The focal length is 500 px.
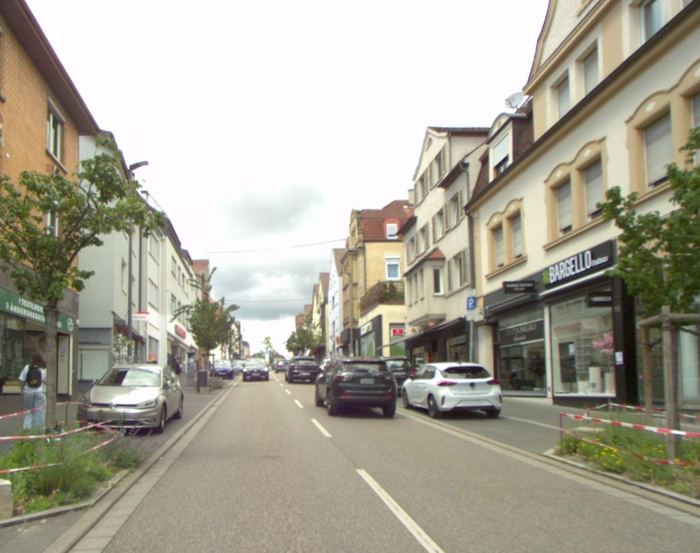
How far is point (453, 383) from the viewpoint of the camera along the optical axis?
13039 mm

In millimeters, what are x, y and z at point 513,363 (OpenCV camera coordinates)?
(6384, 3610, 21606)

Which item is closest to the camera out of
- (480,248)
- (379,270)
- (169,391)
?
(169,391)

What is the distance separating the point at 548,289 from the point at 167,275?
2442 cm

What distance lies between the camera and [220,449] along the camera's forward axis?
8772 mm

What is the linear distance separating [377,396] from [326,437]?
2209 millimetres

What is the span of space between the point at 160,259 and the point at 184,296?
304 inches

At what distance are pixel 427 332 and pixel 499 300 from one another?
7.48m

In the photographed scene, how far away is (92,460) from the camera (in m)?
5.53

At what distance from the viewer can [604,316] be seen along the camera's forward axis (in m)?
17.5

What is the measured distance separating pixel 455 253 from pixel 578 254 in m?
8.98

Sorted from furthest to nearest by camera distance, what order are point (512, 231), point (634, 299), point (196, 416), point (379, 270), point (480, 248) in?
point (379, 270) → point (480, 248) → point (512, 231) → point (196, 416) → point (634, 299)

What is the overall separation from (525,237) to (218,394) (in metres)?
13.7

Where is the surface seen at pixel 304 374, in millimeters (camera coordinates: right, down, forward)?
(-2748, 5643, 28768)

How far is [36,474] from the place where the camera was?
4470 mm

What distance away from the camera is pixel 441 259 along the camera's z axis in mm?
25894

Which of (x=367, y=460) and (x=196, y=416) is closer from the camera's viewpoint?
(x=367, y=460)

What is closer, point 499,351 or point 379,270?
point 499,351

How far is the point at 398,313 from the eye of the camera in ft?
127

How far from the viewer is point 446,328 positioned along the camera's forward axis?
23.2 m

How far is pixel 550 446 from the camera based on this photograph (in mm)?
10003

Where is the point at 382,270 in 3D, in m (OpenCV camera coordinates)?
(2.41, -0.34, 46.32)

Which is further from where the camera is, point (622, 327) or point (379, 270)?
point (379, 270)
